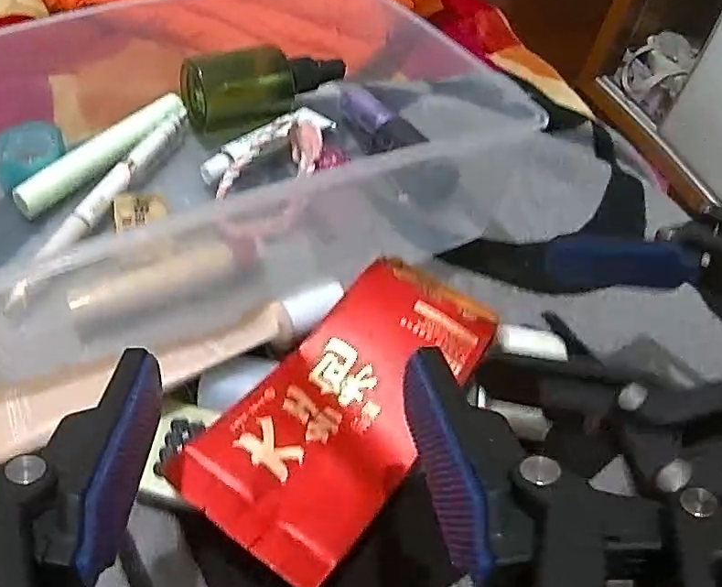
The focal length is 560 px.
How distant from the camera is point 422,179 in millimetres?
203

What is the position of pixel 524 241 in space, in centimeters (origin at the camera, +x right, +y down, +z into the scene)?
(8.6, -2.6, 28.6)

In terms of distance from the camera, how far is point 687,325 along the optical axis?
0.27m

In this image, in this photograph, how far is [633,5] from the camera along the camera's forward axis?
1.26m

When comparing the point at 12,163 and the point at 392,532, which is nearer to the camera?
the point at 392,532

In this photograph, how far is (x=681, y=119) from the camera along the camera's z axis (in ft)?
4.24

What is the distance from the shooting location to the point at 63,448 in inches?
3.22

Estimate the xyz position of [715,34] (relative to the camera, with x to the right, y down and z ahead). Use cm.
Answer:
(91.3, -59.3, 109.1)

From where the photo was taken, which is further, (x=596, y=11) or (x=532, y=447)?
(x=596, y=11)

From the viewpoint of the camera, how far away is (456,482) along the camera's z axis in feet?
0.29

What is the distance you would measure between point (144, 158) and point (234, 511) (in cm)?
17.9

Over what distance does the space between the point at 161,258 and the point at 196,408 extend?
5.3 centimetres

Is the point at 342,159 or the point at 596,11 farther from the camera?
the point at 596,11

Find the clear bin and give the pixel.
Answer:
(192, 212)

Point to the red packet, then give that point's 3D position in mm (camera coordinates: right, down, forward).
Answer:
[330, 435], at (-8, 43, 167)

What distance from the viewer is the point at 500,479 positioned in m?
0.08

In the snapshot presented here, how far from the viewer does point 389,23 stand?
0.28 m

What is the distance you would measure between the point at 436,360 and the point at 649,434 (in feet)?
0.20

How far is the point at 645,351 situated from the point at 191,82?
0.882ft
